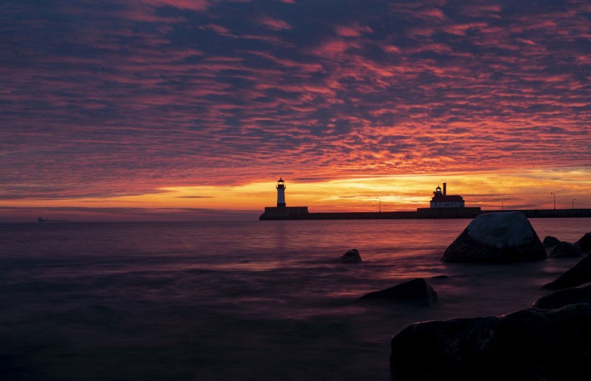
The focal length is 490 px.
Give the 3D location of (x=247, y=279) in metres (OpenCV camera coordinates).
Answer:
(-1.28, 2.36, 12.91)

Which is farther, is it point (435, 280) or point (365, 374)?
point (435, 280)

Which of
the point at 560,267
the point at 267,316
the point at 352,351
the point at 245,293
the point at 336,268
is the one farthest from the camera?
the point at 336,268

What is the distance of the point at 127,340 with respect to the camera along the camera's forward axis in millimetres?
6438

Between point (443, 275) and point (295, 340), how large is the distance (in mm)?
6705

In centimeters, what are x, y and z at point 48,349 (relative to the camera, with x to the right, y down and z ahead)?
(-308, 199, 611)

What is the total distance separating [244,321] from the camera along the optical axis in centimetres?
752

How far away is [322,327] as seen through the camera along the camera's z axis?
274 inches

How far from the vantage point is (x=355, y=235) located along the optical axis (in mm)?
46344

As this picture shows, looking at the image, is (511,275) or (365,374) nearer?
(365,374)

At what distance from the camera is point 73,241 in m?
38.6

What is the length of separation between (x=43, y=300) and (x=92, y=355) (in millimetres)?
5093

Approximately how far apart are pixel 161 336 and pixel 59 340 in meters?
1.35

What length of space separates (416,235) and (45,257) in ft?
104

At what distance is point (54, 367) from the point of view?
17.5 ft

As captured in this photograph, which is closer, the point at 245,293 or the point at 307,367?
the point at 307,367

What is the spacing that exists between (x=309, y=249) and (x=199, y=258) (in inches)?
286

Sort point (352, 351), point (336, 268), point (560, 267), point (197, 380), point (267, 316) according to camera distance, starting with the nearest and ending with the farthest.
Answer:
point (197, 380), point (352, 351), point (267, 316), point (560, 267), point (336, 268)

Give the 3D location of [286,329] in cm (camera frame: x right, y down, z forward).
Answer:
(-13, 196, 689)

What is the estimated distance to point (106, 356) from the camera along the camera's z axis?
18.6ft

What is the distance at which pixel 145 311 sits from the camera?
8.46 m

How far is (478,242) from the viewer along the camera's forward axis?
47.6 ft

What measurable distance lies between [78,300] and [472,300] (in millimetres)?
7613
